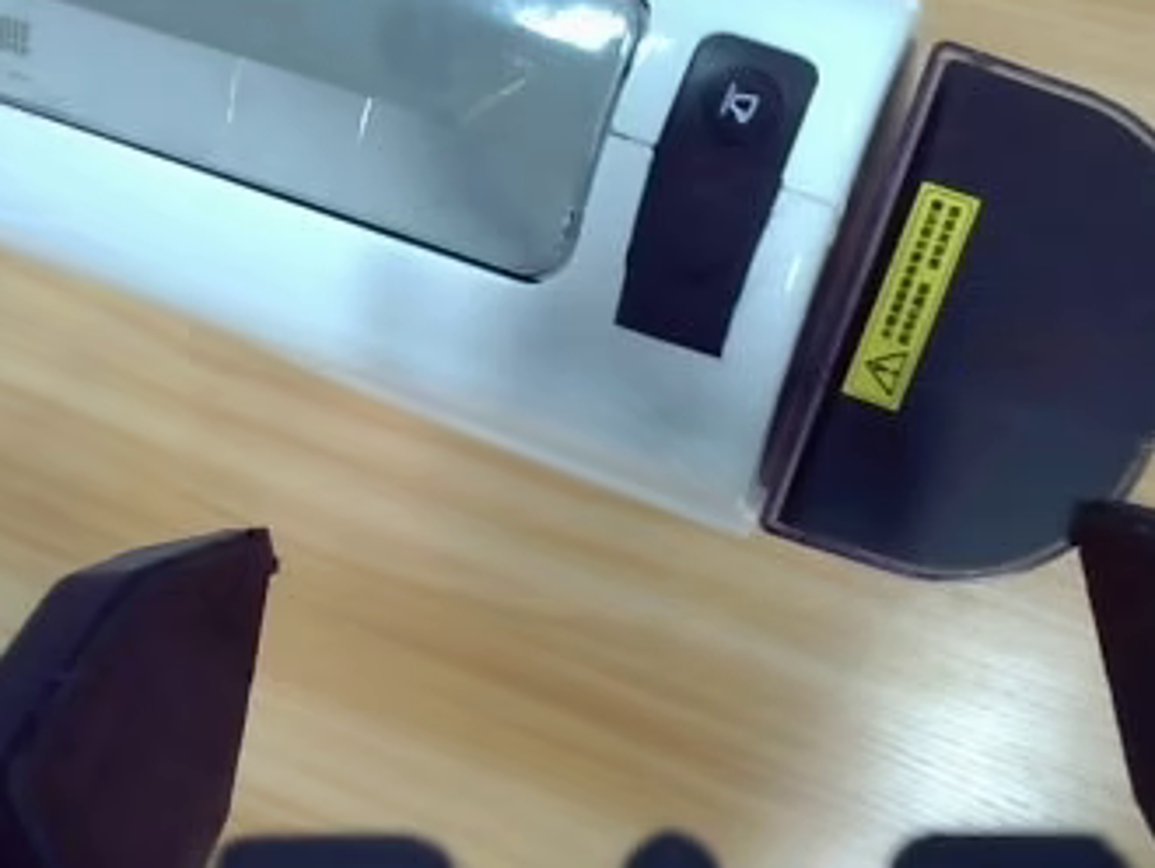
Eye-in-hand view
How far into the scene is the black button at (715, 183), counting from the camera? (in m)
0.164 m
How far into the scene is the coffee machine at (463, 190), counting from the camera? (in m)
0.174 m
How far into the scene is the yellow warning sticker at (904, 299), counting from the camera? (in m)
0.215 m
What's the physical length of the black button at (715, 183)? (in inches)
1.9 in
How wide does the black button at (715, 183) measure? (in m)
0.020 m
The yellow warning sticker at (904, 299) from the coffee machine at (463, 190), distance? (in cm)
9.3 cm
